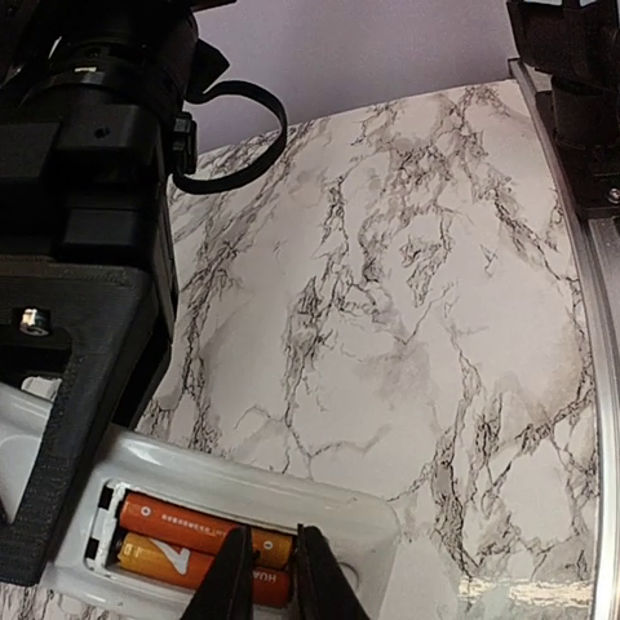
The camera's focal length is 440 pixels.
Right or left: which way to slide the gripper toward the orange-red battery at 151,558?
Horizontally, the orange-red battery at 151,558 is offset from the gripper to the left.
